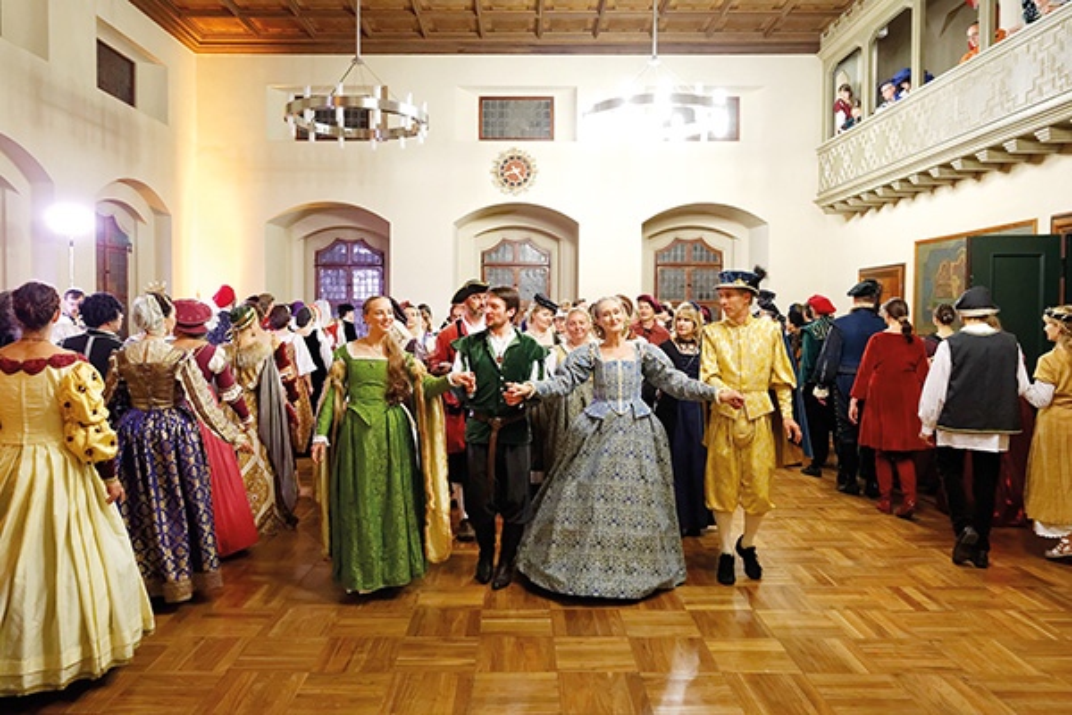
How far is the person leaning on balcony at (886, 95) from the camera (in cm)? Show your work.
Opposite edges: (891, 79), (877, 112)
Real size ≈ 41.4 cm
Size in the image = √((891 - 877)² + (112 - 79)²) = 36 px
Focal length ≈ 820 px
Distance from the camera = focal length × real size / size in the image = 820 × 41.4 / 36 = 943.0 cm
